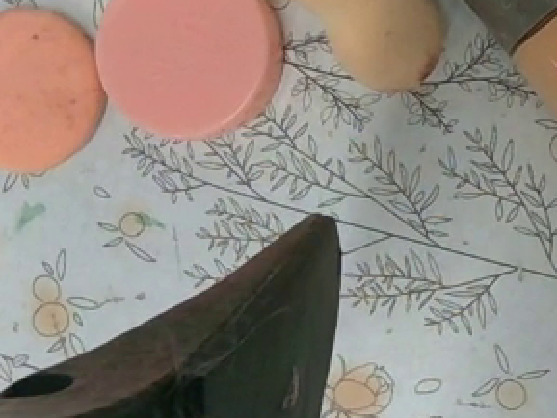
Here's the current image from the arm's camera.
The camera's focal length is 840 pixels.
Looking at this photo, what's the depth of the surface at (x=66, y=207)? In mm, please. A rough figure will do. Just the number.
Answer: 293
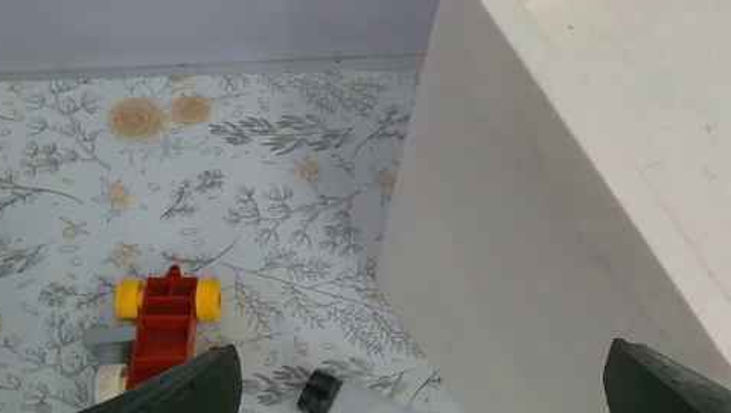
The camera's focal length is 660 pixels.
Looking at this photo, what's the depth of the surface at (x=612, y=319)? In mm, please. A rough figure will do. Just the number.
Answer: 234
